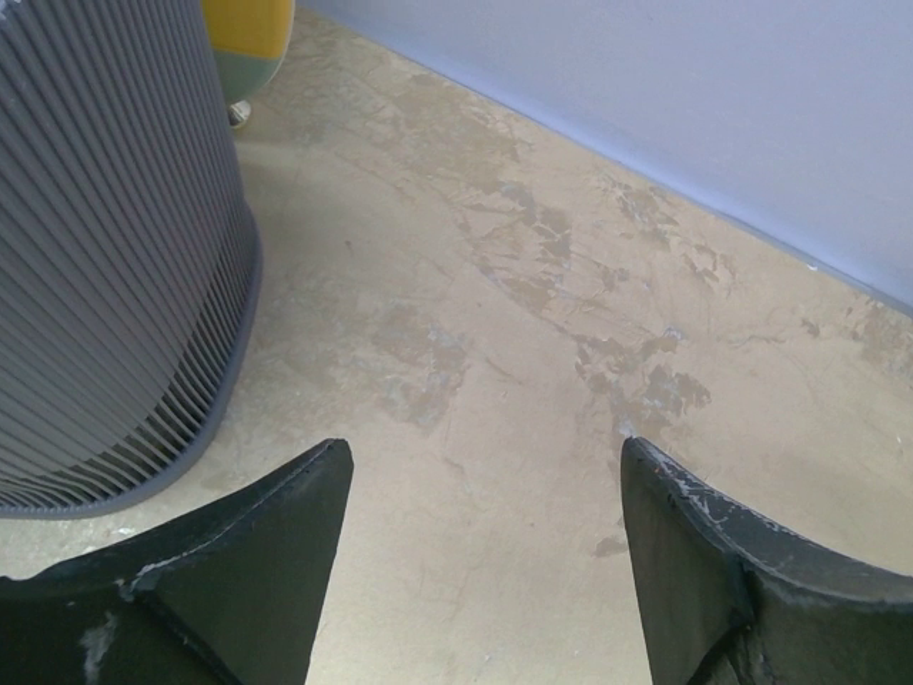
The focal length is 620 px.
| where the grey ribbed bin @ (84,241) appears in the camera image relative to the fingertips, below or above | above |
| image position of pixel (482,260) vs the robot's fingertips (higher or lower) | higher |
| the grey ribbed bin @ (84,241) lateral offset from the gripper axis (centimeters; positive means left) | +13.8 |
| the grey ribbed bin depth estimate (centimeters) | 20.3 |
